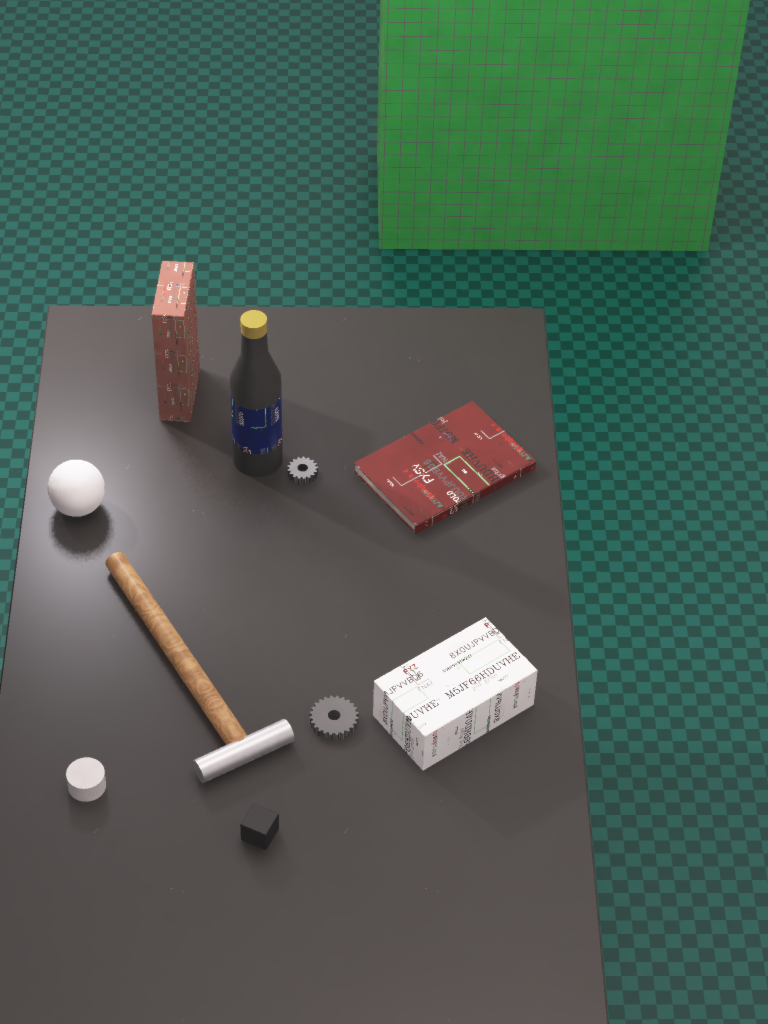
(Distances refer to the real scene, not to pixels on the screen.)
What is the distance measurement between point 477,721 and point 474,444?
43.2 centimetres

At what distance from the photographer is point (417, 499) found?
265.5cm

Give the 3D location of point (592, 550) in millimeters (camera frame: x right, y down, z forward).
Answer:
(330, 61, 3543)

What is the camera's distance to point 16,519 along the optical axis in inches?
140.25

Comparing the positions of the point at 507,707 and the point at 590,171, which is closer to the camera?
the point at 507,707

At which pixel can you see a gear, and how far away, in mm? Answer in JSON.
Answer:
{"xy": [337, 725], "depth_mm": 2436}

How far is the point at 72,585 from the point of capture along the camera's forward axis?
2.575 metres

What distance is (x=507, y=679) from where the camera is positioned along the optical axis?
7.927 feet

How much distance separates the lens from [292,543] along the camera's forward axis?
8.611 ft

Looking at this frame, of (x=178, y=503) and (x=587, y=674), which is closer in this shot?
(x=178, y=503)

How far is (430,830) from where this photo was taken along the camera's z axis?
235.9 centimetres

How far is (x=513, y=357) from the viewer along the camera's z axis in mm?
2843

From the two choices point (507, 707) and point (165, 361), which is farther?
point (165, 361)

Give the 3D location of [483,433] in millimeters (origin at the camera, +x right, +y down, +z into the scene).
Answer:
(121, -96, 2731)

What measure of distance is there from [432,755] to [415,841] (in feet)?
0.331

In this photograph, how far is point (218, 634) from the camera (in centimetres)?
253.1

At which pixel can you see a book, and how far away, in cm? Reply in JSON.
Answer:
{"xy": [444, 466], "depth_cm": 269.2}

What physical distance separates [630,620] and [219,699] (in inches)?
45.45

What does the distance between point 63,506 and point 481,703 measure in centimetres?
56.4
